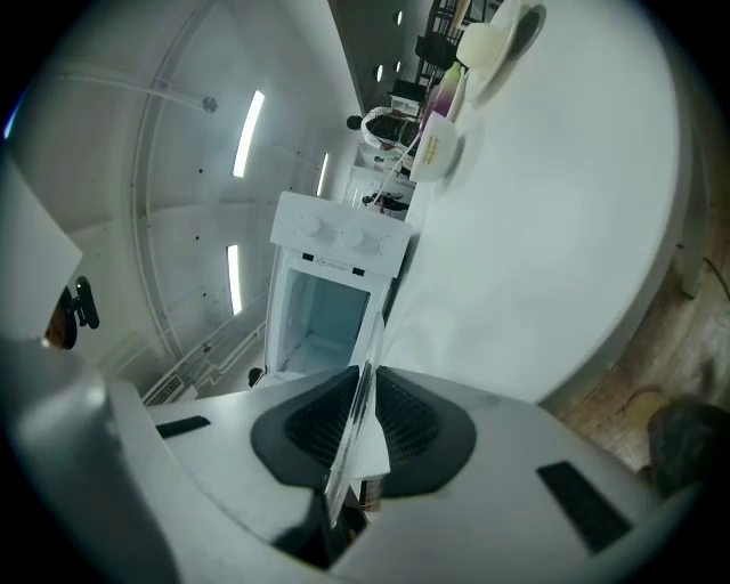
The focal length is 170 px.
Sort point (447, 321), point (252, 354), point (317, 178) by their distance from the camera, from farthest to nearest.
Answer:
point (317, 178) → point (252, 354) → point (447, 321)

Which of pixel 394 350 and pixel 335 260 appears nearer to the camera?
pixel 394 350

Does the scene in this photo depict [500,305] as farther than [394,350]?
No

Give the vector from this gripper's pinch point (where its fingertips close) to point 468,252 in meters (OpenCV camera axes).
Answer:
(0.082, -0.078, 0.011)

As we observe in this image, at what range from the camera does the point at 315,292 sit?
0.575 meters

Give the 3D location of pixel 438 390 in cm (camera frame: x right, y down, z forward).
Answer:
(3.4, 5.1, 7.2)

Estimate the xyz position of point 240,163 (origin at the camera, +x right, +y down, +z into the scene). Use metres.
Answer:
(-1.640, -1.556, 1.621)

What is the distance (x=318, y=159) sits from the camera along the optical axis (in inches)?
173.22

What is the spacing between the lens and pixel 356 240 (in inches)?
10.72

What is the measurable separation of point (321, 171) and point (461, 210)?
18.207 feet

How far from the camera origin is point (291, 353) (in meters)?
0.468

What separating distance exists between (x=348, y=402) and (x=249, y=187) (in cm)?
403.5

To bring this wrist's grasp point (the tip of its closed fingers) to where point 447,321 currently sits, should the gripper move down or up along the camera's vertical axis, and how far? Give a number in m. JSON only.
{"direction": "up", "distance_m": 0.026}

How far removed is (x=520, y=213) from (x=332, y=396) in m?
0.135

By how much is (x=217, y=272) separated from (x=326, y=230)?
3613 millimetres

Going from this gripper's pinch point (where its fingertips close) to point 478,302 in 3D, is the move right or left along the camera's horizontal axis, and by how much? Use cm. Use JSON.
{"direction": "right", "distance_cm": 7.2}

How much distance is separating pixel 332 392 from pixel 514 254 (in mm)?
114

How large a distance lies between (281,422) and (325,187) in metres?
5.552

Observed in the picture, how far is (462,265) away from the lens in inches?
4.83

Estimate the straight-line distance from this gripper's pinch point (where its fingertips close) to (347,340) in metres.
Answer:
0.544

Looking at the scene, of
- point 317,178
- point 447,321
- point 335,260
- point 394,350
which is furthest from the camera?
point 317,178

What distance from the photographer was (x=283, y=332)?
1.241 feet

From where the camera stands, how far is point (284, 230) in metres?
0.276

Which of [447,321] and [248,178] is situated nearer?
[447,321]

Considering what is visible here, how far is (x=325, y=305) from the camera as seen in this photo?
59.3 cm

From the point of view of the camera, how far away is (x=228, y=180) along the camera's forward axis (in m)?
2.200

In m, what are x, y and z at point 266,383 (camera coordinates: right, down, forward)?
(-0.245, 0.237, 0.345)
